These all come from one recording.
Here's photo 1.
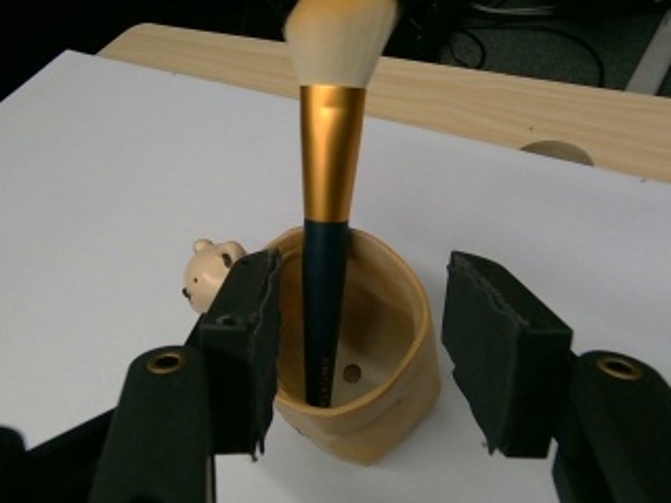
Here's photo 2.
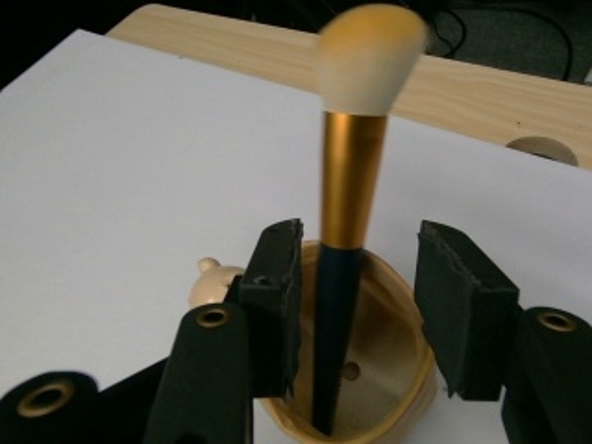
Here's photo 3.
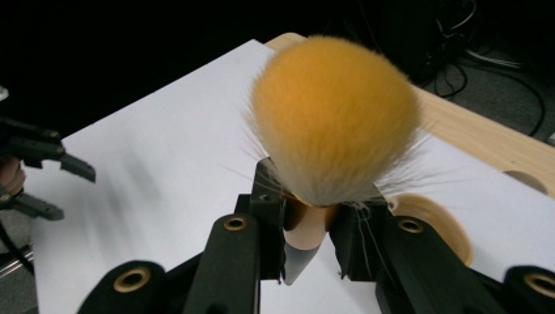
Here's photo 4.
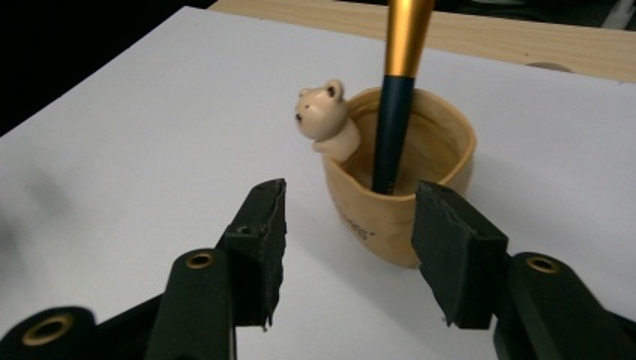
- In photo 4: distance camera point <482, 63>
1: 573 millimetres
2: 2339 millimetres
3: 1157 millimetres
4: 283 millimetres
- 4
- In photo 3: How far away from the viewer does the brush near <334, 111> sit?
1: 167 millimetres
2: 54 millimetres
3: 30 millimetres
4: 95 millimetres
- 2
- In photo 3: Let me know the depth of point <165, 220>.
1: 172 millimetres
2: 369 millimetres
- 2
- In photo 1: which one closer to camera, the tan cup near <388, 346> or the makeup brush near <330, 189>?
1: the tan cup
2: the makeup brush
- 2
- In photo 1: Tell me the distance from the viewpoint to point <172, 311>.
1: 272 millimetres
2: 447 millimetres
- 1
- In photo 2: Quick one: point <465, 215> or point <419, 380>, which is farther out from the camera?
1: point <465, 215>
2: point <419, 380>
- 1
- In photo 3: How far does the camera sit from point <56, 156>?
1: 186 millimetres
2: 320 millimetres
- 2
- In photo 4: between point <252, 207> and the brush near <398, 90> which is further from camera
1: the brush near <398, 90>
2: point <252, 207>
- 1
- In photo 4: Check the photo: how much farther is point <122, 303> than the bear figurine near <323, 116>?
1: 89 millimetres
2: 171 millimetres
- 1
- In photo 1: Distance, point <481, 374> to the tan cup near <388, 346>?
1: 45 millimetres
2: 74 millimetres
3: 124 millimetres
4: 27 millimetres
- 3
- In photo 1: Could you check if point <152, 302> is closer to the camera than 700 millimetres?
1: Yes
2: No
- 1
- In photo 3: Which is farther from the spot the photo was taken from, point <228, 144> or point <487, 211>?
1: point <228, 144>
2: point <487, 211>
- 1
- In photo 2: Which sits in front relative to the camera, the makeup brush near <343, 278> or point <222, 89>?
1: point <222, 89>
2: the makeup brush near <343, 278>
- 2
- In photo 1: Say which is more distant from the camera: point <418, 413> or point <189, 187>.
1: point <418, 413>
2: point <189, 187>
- 2
